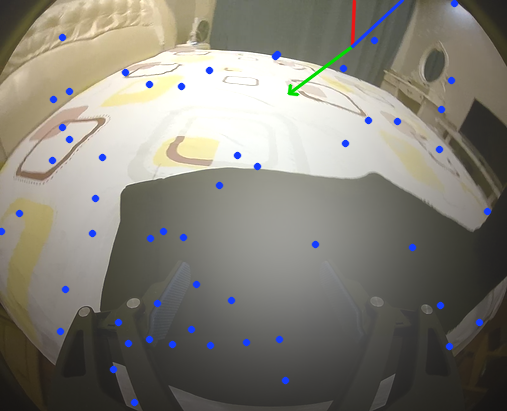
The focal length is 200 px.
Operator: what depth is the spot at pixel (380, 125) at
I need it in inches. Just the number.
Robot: 17.8
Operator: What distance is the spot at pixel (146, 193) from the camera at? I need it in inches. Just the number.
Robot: 6.1
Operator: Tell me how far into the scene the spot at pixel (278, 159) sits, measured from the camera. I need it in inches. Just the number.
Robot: 9.7
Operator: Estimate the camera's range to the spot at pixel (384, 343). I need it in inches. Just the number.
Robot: 1.6
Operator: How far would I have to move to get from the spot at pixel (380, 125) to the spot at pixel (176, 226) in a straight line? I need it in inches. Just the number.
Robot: 23.7
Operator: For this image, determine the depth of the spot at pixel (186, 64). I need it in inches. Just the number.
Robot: 24.2
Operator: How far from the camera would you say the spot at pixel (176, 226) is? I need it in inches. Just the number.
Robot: 5.7
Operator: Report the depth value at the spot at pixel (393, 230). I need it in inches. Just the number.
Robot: 7.1
